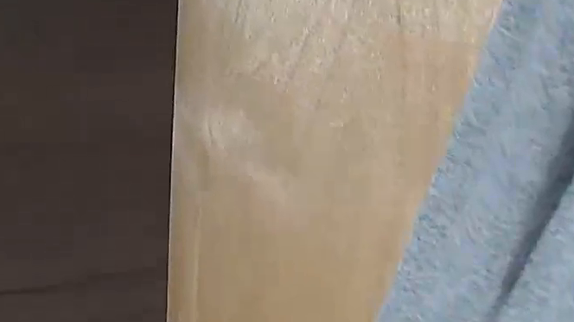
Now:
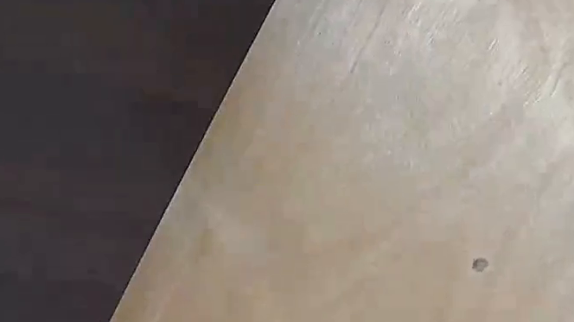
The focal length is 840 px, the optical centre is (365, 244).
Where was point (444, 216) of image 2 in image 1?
out of view
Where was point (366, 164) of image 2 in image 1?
out of view
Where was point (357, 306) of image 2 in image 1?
[330, 107]
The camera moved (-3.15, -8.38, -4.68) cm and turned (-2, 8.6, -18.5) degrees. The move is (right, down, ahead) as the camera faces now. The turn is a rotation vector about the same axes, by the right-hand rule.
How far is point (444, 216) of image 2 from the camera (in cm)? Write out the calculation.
In image 1: out of view, so can't triangulate
Estimated depth ~ 27.6 cm
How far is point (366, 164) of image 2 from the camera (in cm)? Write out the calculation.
In image 1: out of view, so can't triangulate
Estimated depth ~ 31.5 cm
